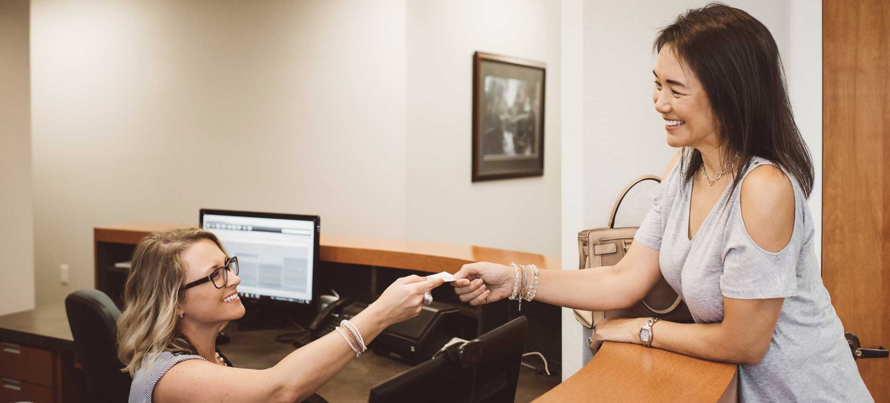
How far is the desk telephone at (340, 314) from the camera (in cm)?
249.0
